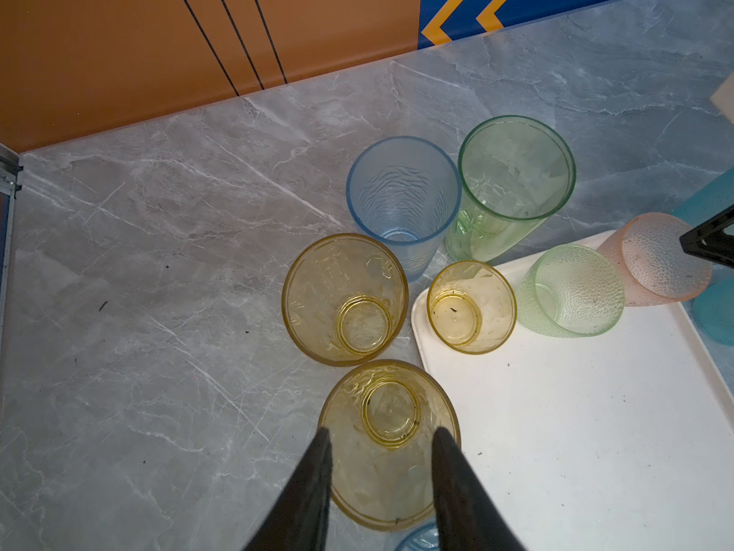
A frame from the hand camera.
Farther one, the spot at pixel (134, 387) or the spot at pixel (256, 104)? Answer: The spot at pixel (256, 104).
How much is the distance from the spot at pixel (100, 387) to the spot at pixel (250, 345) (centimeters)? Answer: Approximately 16.3 cm.
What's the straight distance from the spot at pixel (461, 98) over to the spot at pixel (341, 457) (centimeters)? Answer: Approximately 41.4 cm.
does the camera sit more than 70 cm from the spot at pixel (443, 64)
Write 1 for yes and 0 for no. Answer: 0
